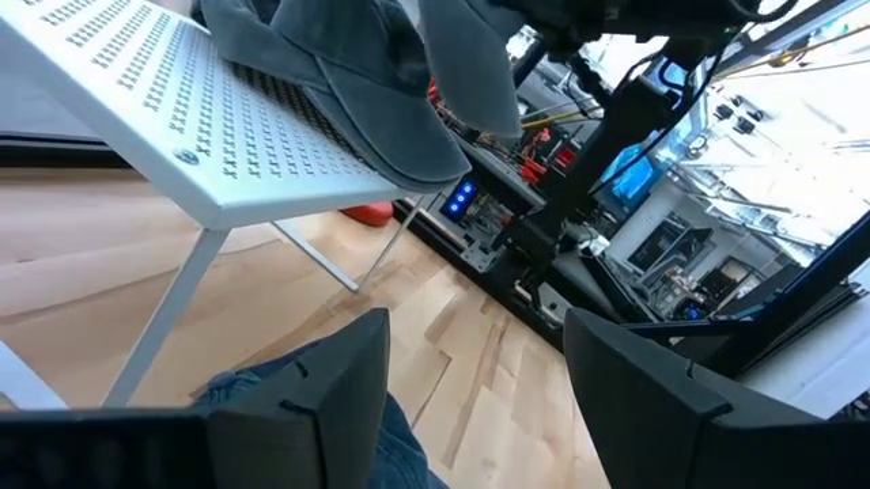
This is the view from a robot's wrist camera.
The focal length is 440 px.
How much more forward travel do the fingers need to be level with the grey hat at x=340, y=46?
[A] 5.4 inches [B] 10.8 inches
[B] 10.8 inches
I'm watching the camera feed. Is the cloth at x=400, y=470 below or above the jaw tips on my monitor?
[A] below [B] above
[A] below
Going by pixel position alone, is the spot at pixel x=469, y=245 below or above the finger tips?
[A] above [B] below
[A] above
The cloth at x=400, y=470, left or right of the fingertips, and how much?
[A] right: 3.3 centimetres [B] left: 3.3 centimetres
[B] left: 3.3 centimetres
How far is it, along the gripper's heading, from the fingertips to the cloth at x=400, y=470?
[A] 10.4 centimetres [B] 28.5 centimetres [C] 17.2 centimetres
[A] 10.4 centimetres
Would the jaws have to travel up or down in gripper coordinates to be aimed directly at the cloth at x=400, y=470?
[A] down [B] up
[A] down
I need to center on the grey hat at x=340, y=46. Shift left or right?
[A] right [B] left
[B] left
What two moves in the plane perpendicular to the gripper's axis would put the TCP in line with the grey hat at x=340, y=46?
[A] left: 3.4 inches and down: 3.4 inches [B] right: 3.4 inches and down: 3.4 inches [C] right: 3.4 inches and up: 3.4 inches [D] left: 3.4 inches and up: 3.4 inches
[D] left: 3.4 inches and up: 3.4 inches
